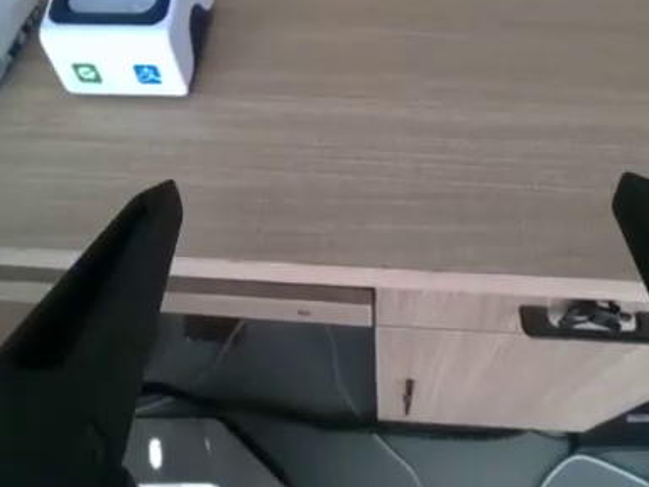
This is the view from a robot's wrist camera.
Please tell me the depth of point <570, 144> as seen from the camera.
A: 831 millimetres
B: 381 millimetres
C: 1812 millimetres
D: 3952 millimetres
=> B
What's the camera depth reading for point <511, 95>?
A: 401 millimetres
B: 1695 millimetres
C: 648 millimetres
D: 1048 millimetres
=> A
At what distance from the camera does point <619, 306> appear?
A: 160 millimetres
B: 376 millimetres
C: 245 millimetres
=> B
